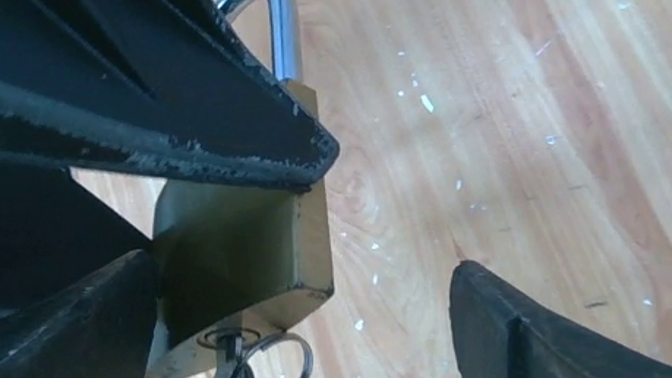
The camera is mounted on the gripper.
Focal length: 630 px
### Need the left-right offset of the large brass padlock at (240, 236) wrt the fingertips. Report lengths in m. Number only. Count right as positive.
-0.012

